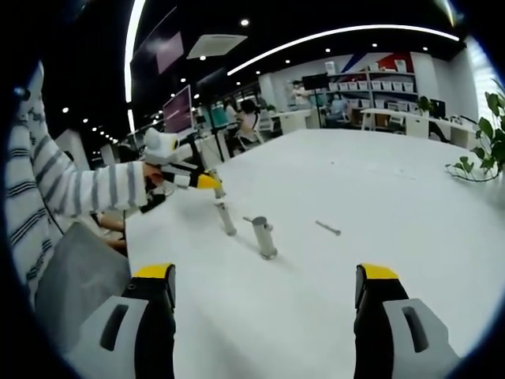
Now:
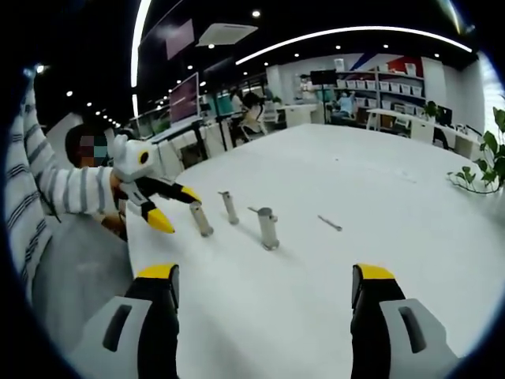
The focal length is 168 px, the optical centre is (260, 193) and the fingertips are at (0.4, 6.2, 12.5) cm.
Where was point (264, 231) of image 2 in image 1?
[261, 241]
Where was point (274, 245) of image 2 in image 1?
[272, 254]
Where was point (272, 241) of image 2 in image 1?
[270, 250]
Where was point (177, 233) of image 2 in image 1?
[176, 245]
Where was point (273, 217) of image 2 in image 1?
[268, 226]
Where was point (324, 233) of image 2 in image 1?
[322, 239]
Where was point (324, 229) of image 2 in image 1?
[323, 234]
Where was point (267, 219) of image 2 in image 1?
[262, 229]
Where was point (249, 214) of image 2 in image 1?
[245, 224]
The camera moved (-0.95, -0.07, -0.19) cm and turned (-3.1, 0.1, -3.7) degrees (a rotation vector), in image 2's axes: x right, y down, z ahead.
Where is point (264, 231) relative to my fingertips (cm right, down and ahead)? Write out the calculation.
Match in image 1: (261, 241)
Lens distortion: small
With the camera's turn undone = (261, 241) rotated by (3.1, -0.1, 3.7) degrees = (258, 231)
Disparity in x = 258 - 264 = -6 px, too small to triangulate
Depth: about 22.0 cm
Right of the camera: about 0.6 cm
Down from the camera: about 5.2 cm
From the fingertips = (right, down, depth) - fingertips = (0.6, 5.2, 22.0) - (0.4, 6.2, 12.5) = (0.2, -1.0, 9.5) cm
If I closed now, would that point be between the fingertips? no
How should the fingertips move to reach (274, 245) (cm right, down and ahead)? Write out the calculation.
Match in image 1: (272, 254)
Lens distortion: small
With the camera's turn undone = (272, 254) rotated by (3.1, -0.1, 3.7) degrees = (268, 245)
Disparity in x = 268 - 274 = -6 px, too small to triangulate
Depth: about 23.2 cm
Right of the camera: about 2.0 cm
Down from the camera: about 7.5 cm
From the fingertips = (right, down, depth) - fingertips = (2.0, 7.5, 23.2) - (0.4, 6.2, 12.5) = (1.6, 1.3, 10.7) cm
If I closed now, would that point be between the fingertips? no
